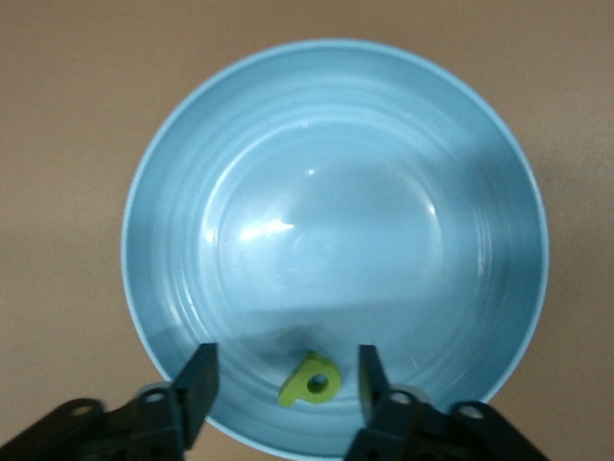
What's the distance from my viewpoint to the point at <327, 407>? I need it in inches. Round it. It's roughly 8 inches from the lens.
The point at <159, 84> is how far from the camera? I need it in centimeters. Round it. Around 20 centimeters.
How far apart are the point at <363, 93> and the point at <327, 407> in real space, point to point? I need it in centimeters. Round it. Straight line: 16 centimeters.
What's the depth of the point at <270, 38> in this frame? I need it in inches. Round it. Estimated at 8 inches.
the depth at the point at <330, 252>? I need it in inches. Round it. Roughly 8 inches.
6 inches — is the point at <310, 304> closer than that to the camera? No.
